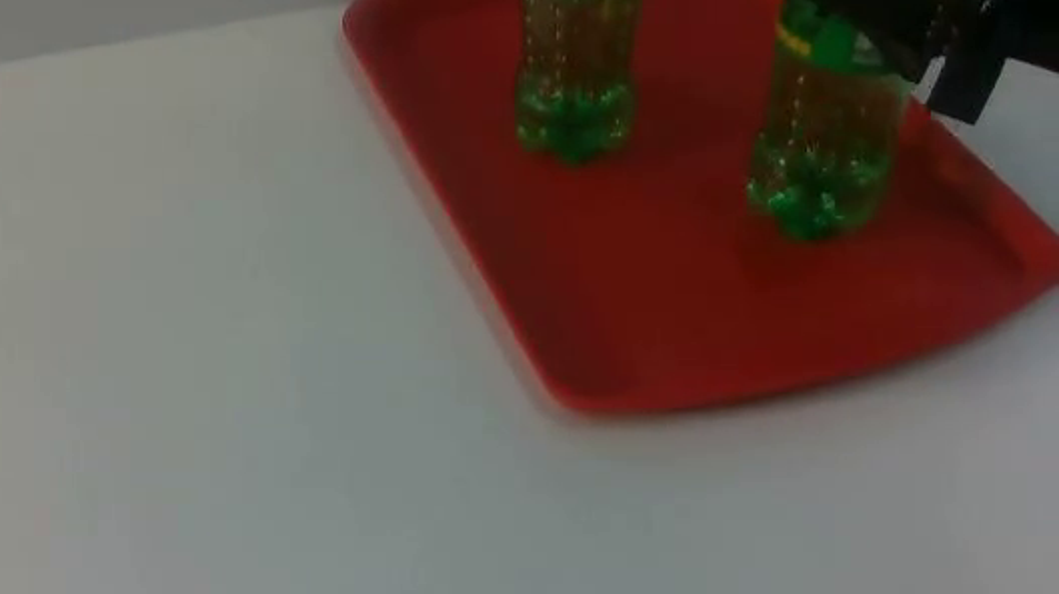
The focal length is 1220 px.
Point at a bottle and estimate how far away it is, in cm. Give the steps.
Pixel: (575, 99)
Opposite edges: (524, 58), (630, 61)
Apparent size = sqrt((630 - 524)^2 + (61 - 58)^2) = 106 px
Real size: about 5.1 cm
Distance from the camera = focal length * real size / apparent size = 1220 * 5.1 / 106 = 58.7 cm
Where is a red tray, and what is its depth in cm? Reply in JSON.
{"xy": [647, 295], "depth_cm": 56.5}
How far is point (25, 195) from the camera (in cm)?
62.6
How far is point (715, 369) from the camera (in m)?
0.53
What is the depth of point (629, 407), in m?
0.51
